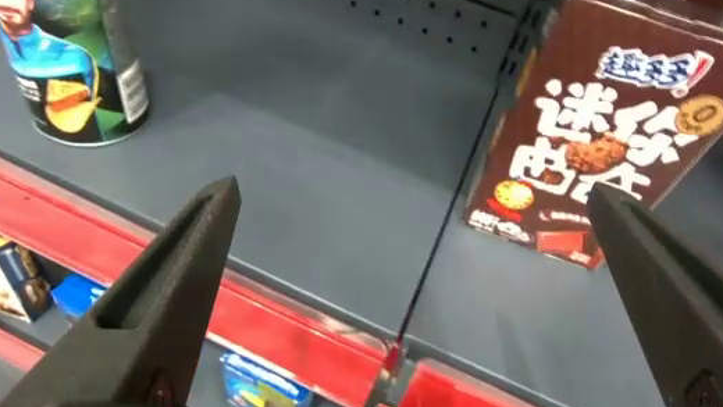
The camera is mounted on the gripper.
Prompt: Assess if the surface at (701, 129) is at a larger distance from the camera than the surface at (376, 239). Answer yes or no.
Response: No.

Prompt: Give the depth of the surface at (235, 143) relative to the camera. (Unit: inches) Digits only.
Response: 12.1

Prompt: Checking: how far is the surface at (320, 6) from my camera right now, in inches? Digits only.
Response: 17.6

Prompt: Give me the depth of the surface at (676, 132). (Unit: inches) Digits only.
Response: 8.0

